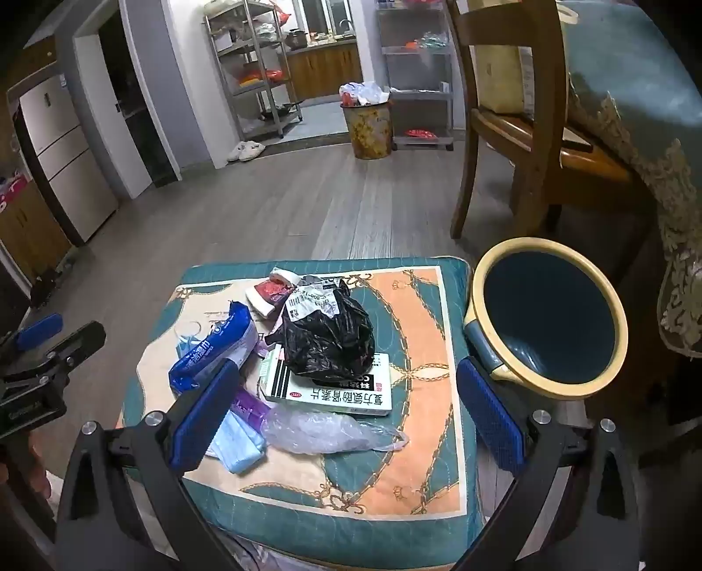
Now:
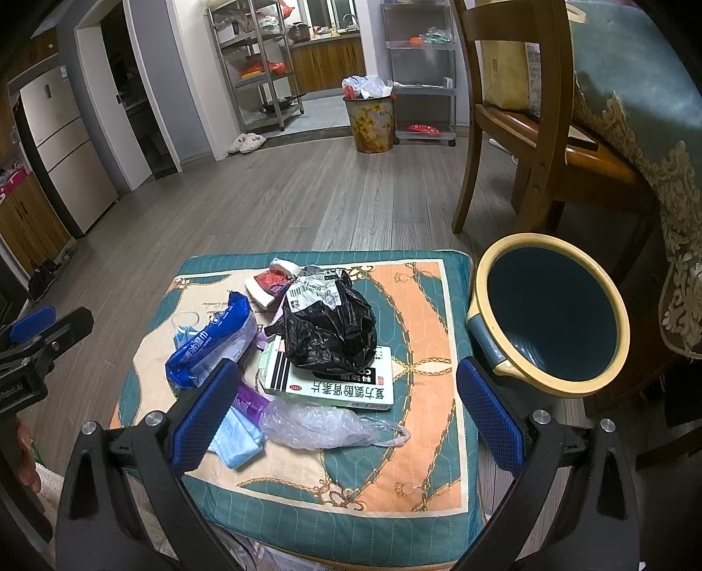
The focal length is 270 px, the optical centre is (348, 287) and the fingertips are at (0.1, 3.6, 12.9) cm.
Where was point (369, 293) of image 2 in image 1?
[367, 301]
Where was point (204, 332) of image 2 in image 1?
[206, 341]
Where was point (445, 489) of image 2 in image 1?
[444, 492]
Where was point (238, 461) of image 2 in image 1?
[240, 467]
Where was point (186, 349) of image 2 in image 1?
[188, 358]
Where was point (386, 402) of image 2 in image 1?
[385, 408]
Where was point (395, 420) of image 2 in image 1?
[394, 425]
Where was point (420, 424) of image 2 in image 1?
[418, 428]
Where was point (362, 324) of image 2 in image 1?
[359, 332]
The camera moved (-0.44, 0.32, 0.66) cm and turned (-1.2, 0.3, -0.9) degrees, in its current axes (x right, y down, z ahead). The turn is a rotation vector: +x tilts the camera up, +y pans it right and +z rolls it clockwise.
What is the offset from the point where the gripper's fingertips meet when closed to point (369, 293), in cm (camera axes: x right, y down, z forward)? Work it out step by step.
In image 1: (367, 301)
Lens distortion: small
Corrected for the turn = (367, 301) rotated by (1.2, -0.3, 0.9) degrees = (365, 296)
Shift in x = 365 - 369 = -4 px, too small to triangulate
Depth by eye ≈ 36.8 cm
Right of the camera = (x - centre x) * depth / focal length = (369 - 348) * 36.8 / 270 = 2.9 cm
Down from the camera = (y - centre y) * depth / focal length = (293 - 287) * 36.8 / 270 = 0.8 cm
Offset = (right, down, depth) - fingertips = (2.9, 0.8, 36.8) - (0.1, 3.6, 12.9) = (2.8, -2.8, 23.9) cm
Would closing now pinch that exact spot? no
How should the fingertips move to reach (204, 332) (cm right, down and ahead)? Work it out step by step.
In image 1: (206, 341)
Lens distortion: too large to triangulate
Depth by eye ≈ 25.0 cm
Right of the camera ≈ -14.9 cm
Down from the camera ≈ 4.7 cm
Offset = (right, down, depth) - fingertips = (-14.9, 4.7, 25.0) - (0.1, 3.6, 12.9) = (-15.0, 1.1, 12.1) cm
Would closing now pinch that exact spot? no
